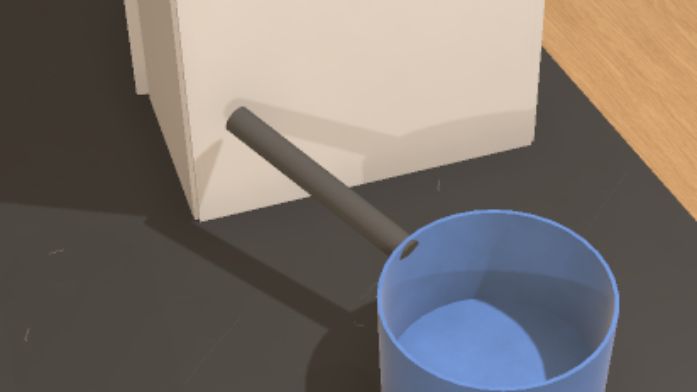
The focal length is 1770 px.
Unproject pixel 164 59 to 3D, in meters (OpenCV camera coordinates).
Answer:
(-0.140, -0.104, 1.374)

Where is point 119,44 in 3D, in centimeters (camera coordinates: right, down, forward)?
(-20.0, -13.3, 158.1)

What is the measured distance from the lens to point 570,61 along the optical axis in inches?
109.94

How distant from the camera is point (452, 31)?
1.368 m

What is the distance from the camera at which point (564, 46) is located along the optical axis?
2.819 metres

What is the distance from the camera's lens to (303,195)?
1.441 metres

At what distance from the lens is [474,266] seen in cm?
133.2

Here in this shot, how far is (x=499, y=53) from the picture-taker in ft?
4.591

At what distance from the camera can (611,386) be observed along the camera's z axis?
1.298 m

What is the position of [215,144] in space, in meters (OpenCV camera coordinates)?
(-0.101, -0.040, 1.373)

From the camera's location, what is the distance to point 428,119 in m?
1.425

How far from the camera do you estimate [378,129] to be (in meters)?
1.416
